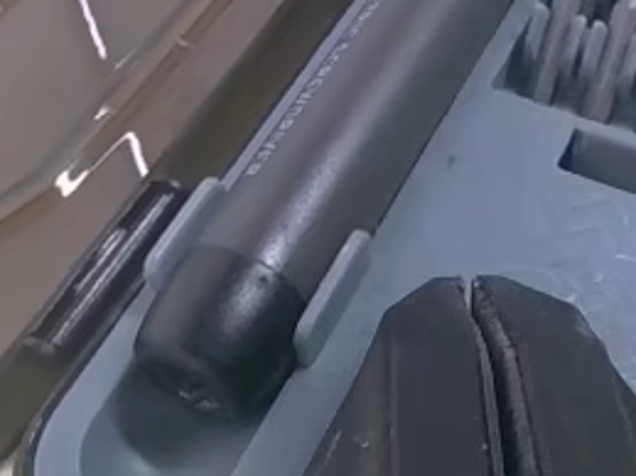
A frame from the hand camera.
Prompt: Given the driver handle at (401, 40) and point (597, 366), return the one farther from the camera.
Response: driver handle at (401, 40)

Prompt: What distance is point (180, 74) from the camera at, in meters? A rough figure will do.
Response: 0.14

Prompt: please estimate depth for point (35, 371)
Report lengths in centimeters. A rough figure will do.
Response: 11

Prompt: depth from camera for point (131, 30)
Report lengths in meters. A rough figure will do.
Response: 0.15

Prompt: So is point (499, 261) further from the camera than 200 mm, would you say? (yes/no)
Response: No

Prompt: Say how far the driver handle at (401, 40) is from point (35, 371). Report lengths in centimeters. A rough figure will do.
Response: 6

